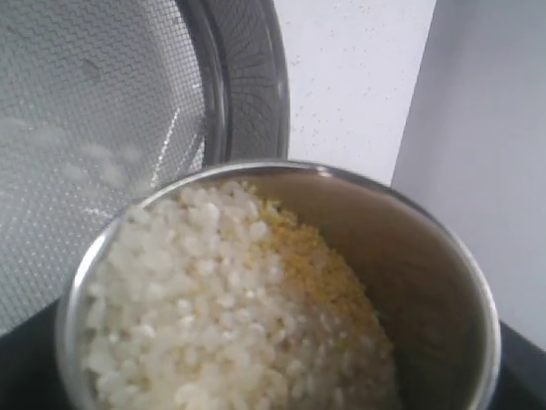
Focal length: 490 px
The point at (98, 116) has a depth from the camera of 0.224 meters.
From the lens, the point at (519, 20) is about 0.995 meters away.
The vector from the point at (535, 179) to the point at (161, 12) has a length of 0.821 meters.
